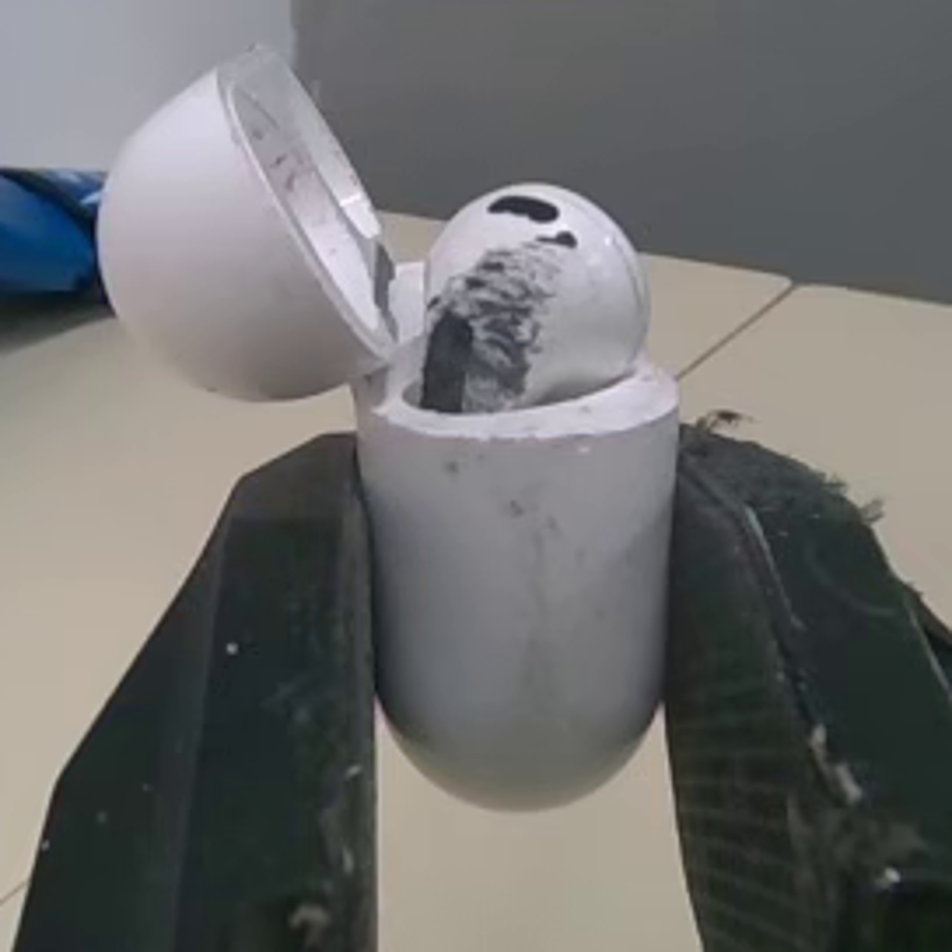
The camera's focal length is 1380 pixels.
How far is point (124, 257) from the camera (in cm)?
8.2
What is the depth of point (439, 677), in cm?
8.4
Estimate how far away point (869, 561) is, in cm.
7.4
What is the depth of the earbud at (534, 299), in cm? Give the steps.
True size ≈ 1.3 cm
Opposite edges: (428, 299), (645, 299)
Size in pixels = 645 − 428 = 217 px
Distance from the camera = focal length × true size / size in pixels = 1380 × 1.3 / 217 = 8.3 cm
